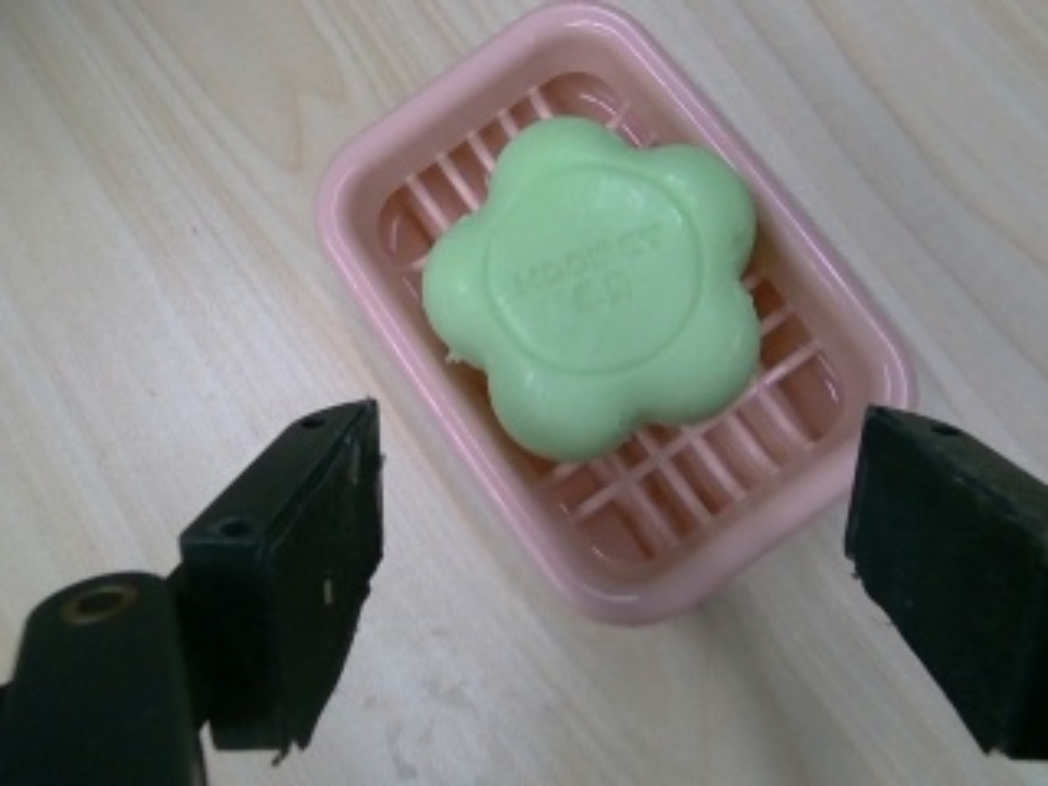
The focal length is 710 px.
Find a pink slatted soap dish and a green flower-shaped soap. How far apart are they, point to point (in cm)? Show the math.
Pink slatted soap dish: pixel (394, 162), depth ≈ 15.8 cm
Green flower-shaped soap: pixel (597, 280), depth ≈ 12.7 cm
Gap across the image ≈ 5.3 cm
Depth gap = 15.8 - 12.7 = 3.1 cm
Straight-line distance = sqrt(gap across the image^2 + depth gap^2) = sqrt(5.3^2 + 3.1^2) = 6.1 cm
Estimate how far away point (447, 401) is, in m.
0.15
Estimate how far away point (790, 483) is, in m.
0.14
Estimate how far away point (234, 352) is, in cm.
18.9
